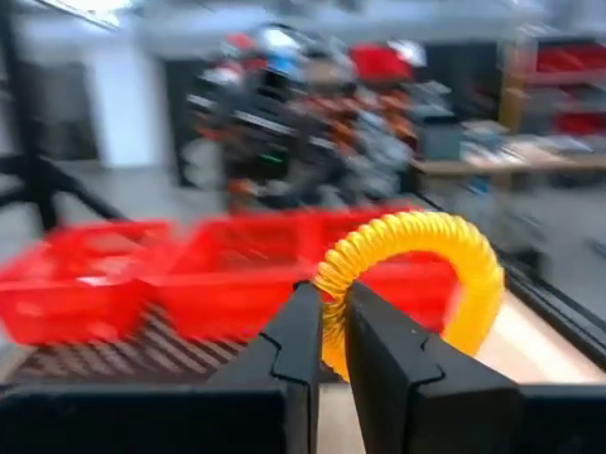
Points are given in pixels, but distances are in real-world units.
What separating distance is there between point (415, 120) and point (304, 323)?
222.7 cm

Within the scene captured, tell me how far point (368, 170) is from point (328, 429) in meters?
1.808

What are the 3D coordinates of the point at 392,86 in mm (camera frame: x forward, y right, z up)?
(2227, 483, 766)

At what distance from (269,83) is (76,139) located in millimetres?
4718

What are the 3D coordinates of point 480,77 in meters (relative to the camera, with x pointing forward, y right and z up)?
(3.842, 1.658, 1.401)

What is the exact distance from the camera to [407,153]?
6.971 ft

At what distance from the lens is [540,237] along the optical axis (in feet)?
10.027

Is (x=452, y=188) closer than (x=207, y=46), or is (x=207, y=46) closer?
(x=452, y=188)

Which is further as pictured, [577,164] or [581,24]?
[581,24]

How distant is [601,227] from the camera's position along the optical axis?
3185 mm

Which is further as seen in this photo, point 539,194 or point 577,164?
point 539,194

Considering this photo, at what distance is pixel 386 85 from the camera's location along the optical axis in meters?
2.206

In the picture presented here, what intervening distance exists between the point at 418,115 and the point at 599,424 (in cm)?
225.1

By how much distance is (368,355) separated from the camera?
0.079 m

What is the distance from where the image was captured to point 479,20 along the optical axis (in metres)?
4.071

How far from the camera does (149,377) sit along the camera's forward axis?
0.866 feet

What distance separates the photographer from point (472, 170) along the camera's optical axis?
2.147 m

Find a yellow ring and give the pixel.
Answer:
[414,293]
